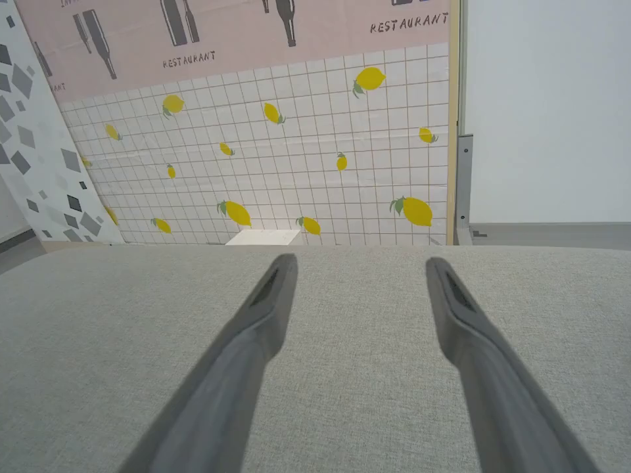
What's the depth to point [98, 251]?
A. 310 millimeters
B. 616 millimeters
B.
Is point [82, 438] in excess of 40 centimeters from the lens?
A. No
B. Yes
A.
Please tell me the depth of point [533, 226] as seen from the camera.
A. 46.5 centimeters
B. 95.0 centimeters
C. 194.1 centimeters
B.
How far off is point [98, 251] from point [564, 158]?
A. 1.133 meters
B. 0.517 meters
A.
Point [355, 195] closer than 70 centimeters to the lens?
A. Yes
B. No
B.
